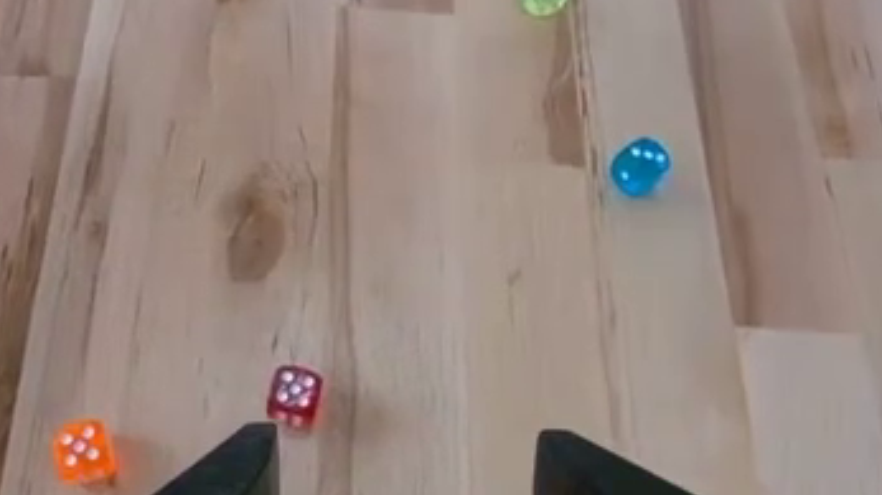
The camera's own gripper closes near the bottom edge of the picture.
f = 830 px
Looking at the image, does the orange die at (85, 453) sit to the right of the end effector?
no
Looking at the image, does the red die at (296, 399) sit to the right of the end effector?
no
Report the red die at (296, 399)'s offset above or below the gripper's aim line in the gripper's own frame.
The TCP, moving up or down in the tool frame to center on the red die at (296, 399), needs to go 0.042 meters down.
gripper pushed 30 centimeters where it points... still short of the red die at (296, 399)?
no
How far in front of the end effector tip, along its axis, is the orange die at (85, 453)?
For the fingertips to be even with the orange die at (85, 453), the arm must advance 0.103 meters.
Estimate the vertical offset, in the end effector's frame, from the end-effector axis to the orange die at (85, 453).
In gripper coordinates, the vertical correction needed to align with the orange die at (85, 453) is 0.052 meters down.
